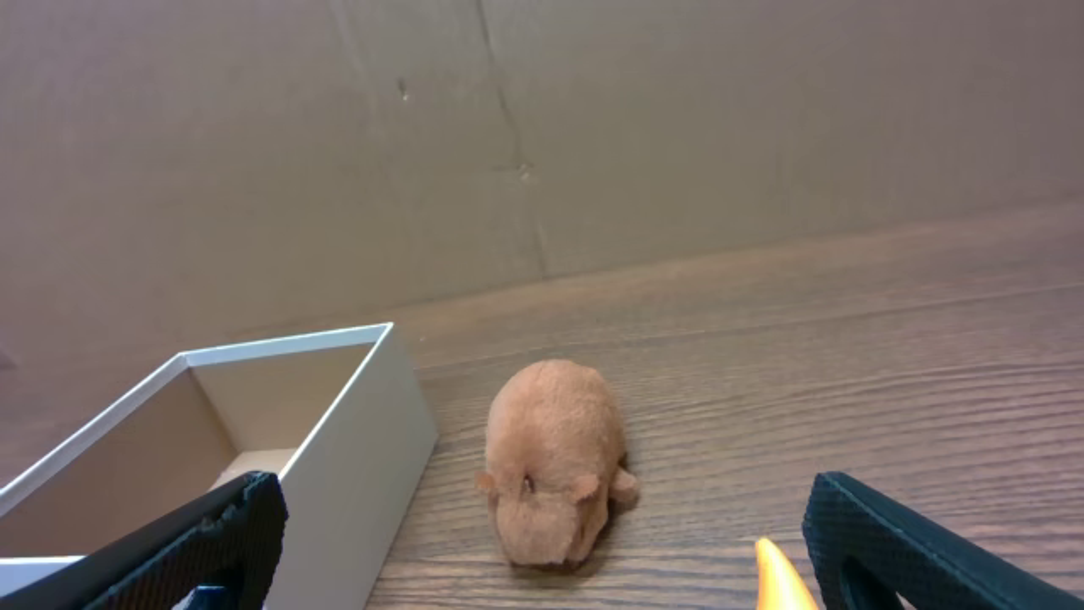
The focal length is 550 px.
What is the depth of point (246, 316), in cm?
71.4
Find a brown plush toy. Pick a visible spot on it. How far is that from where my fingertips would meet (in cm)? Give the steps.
Where the fingertips would meet: at (535, 504), depth ≈ 9.5 cm
Brown plush toy: at (551, 480), depth ≈ 27.1 cm
Forward = object depth − fingertip depth = 27.1 − 9.5 = 17.6 cm
Right of the fingertips ≈ 0.7 cm
Down from the fingertips ≈ 5.3 cm
Total distance = √(forward² + right² + down²) = √(17.6² + 0.7² + 5.3²) = 18.4 cm
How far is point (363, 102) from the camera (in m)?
0.569
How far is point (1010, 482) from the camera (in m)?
0.279
